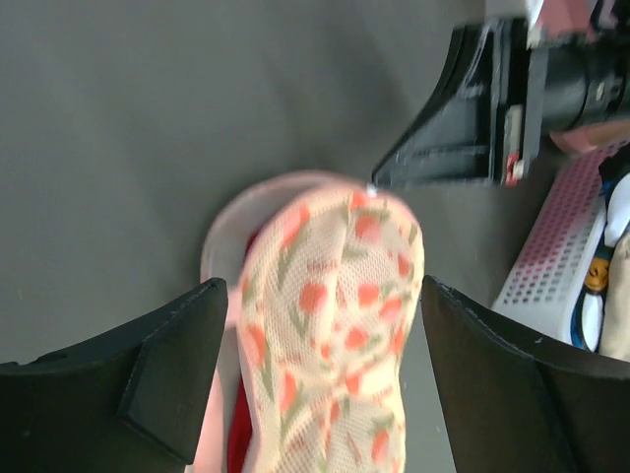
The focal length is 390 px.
Does the camera see point (333, 338) from a shorter distance than point (28, 334)?

no

Does the camera see point (307, 362) from a shorter distance than point (576, 400)?

no

Checking: how far is point (118, 281) from my camera right now?

247 millimetres

Distance of point (425, 171) from the lens?

274 millimetres

What's the range from the camera to point (322, 274)?

263 millimetres

Straight-line distance, point (425, 171) to point (576, 400)?

232 millimetres

